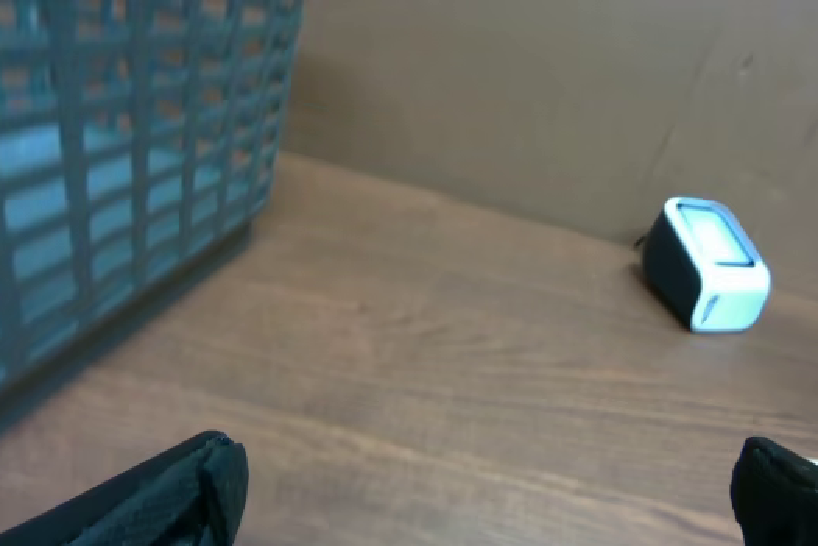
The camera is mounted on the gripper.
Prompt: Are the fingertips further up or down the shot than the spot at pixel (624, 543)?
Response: up

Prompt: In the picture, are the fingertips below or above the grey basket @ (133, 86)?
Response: below

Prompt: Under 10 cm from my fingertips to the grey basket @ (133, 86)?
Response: no

